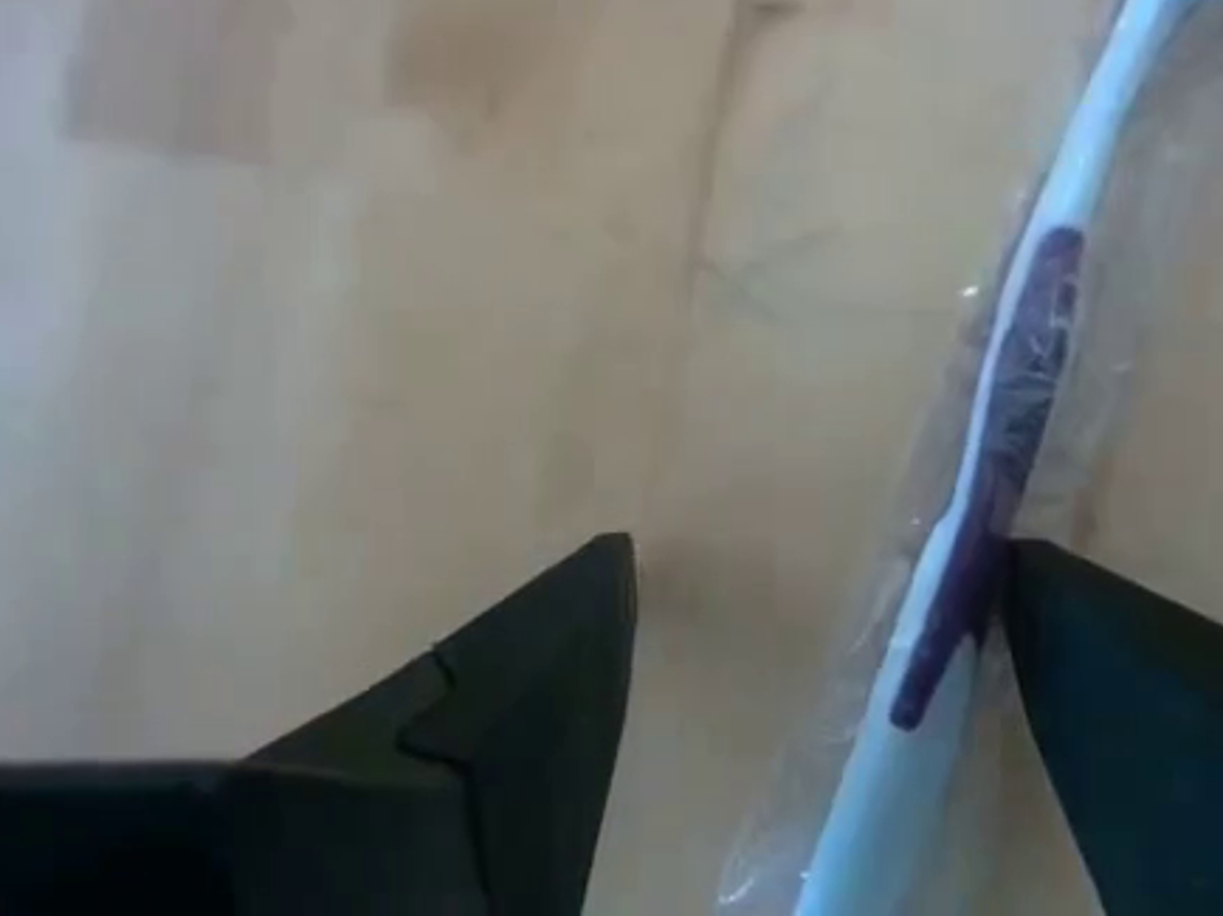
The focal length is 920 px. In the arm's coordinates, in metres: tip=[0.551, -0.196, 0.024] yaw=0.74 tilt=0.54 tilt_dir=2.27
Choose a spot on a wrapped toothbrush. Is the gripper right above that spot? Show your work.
Wrapped toothbrush: at (1013, 410)
Going straight down, the gripper lands at: (822, 576)
Offset right in the picture ≈ 0.020 m
Offset up in the picture ≈ 0.018 m
Picture right, in the arm's axes = (cos(yaw), sin(yaw)) = (cos(0.74), sin(0.74)) = (0.738, 0.674)
Picture up, in the arm's axes = (-sin(yaw), cos(yaw)) = (-0.674, 0.738)
Move = offset right · picture right + offset up · picture up = 0.020 · (0.738, 0.674) + 0.018 · (-0.674, 0.738) = (0.003, 0.027) m
Goal = tip + move = (0.551, -0.196) + (0.003, 0.027) = (0.554, -0.169) m
Length of the move = √(0.003² + 0.027²) = 0.027 m
Lined up (within 0.02 m)? 0.027 ≥ 0.02, so no
